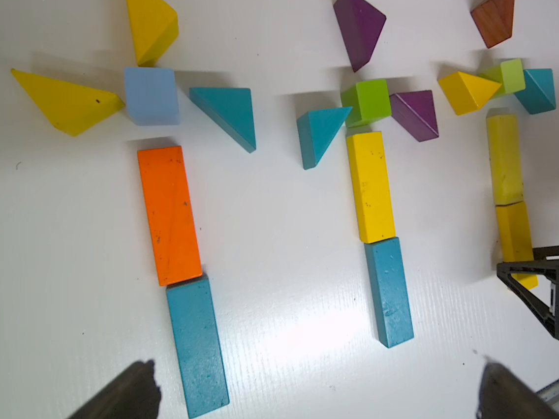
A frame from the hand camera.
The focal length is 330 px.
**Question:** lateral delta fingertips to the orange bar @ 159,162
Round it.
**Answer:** left: 4 in

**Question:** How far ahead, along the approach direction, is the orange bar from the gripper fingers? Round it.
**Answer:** approx. 6 in

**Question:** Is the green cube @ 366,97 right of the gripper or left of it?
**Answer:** right

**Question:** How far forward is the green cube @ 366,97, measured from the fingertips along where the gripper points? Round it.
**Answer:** approx. 8 in

